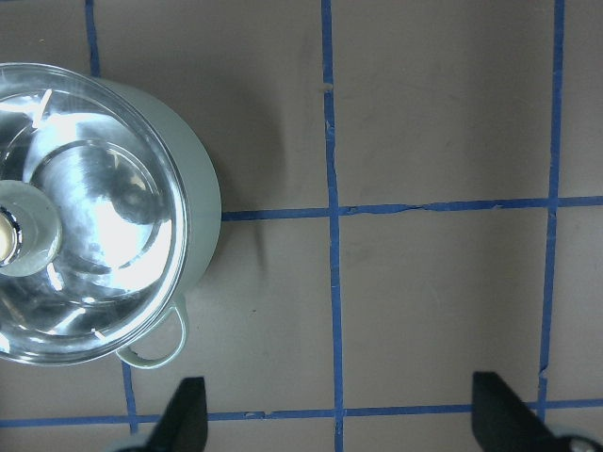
Question: Advance the TCP 200 mm along its approach direction: would it remain short of the lid @ column 104, row 207?
Answer: yes

Question: How much should the hand move up or down, in its own frame, to line up with the lid @ column 104, row 207?
Answer: up by 45 mm

Question: Is the gripper more to the left than the lid @ column 104, row 207 is?
Answer: no

